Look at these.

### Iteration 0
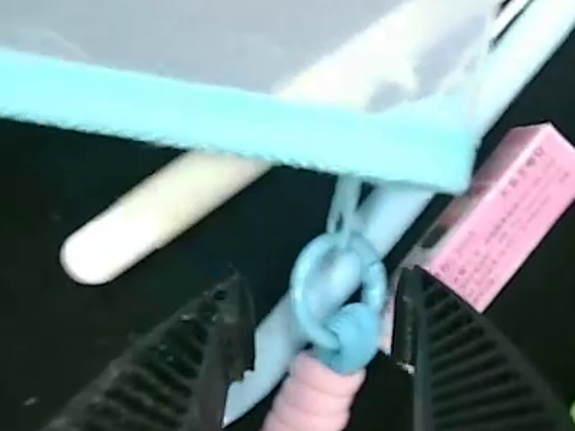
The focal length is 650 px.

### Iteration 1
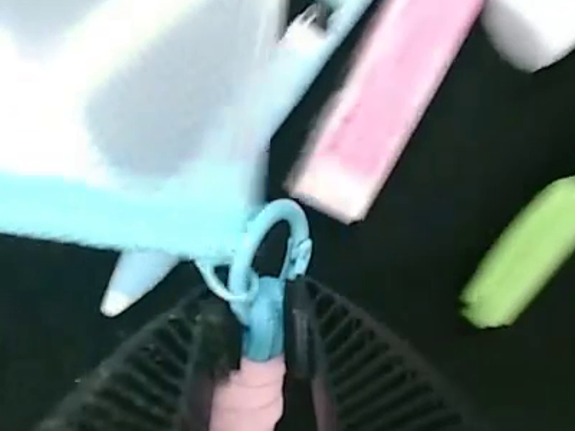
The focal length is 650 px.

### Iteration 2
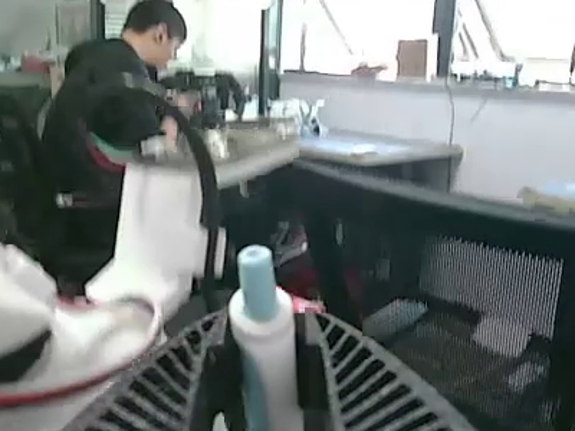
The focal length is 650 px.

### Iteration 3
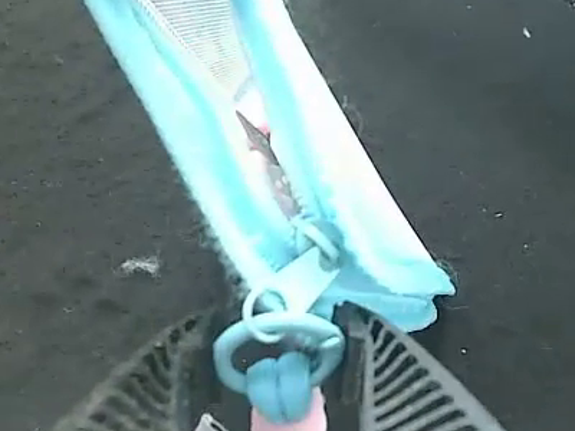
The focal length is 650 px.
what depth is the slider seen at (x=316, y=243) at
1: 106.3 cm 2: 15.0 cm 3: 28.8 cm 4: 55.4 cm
2: 15.0 cm
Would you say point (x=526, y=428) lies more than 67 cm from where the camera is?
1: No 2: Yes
1: No
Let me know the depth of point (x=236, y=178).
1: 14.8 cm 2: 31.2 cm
1: 14.8 cm
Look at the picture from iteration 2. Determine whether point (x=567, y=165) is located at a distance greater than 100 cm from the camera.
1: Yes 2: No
1: Yes
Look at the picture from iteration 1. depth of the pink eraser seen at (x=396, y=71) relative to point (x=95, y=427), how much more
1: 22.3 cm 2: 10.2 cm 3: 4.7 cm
3: 4.7 cm
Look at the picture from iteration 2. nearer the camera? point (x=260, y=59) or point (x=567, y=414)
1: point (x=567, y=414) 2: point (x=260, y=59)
1: point (x=567, y=414)
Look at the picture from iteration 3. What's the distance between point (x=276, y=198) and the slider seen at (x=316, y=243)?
1.4 cm
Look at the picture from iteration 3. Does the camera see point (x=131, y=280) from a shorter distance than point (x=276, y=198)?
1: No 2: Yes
1: No
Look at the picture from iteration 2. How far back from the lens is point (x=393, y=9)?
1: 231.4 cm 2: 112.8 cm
1: 231.4 cm
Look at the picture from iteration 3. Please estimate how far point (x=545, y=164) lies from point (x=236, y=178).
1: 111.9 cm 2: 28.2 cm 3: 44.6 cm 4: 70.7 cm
2: 28.2 cm
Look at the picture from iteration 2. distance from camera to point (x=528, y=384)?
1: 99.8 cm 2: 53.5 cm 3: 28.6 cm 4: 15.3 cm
2: 53.5 cm
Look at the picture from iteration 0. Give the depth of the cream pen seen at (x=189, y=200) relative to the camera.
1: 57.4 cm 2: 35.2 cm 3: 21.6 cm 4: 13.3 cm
4: 13.3 cm
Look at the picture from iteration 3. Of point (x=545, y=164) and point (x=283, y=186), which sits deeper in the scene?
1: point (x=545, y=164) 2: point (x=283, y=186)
1: point (x=545, y=164)
